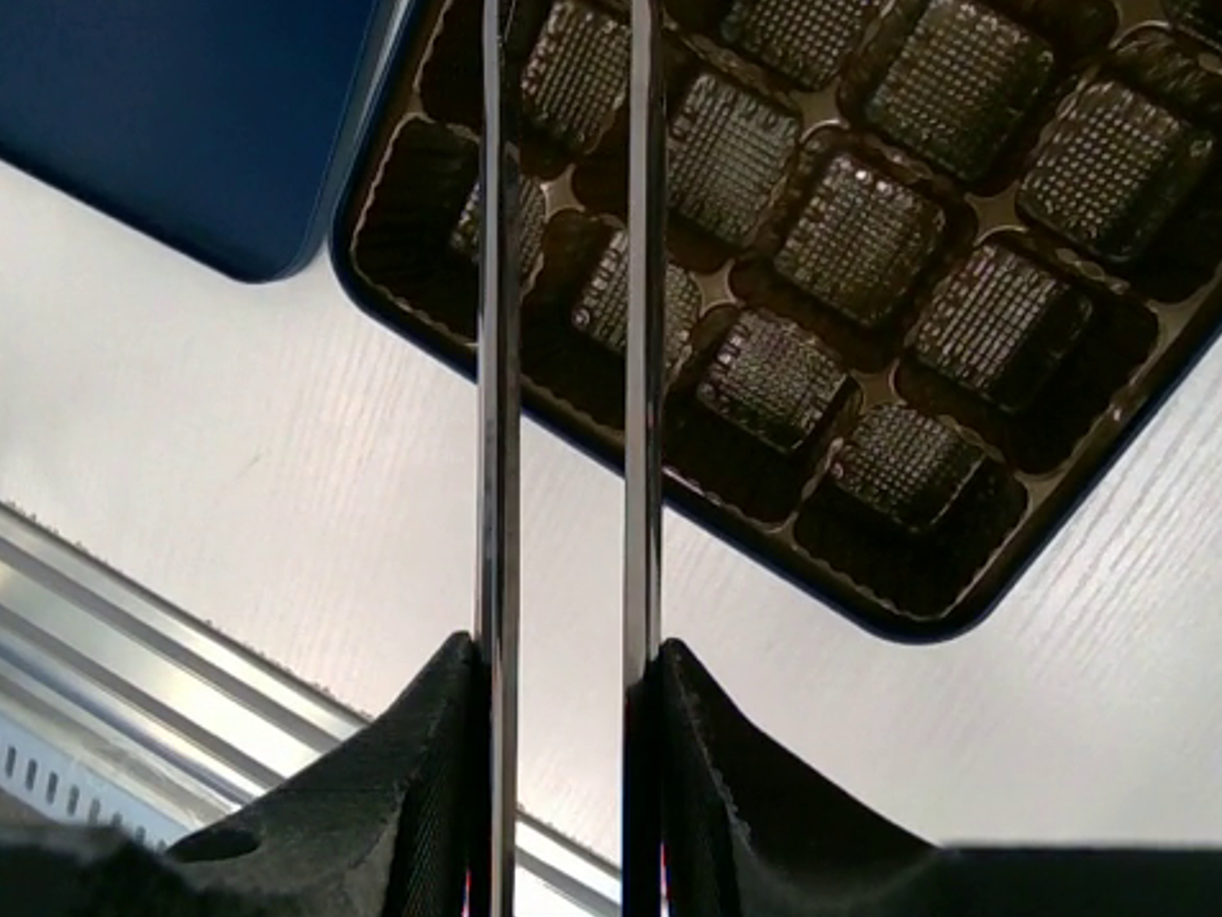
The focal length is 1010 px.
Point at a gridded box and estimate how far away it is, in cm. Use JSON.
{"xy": [1115, 167], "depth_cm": 23.4}
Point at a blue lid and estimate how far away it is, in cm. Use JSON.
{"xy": [165, 70], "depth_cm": 30.5}
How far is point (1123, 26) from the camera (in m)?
0.19
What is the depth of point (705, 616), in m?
0.31
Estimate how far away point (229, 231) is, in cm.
31.6
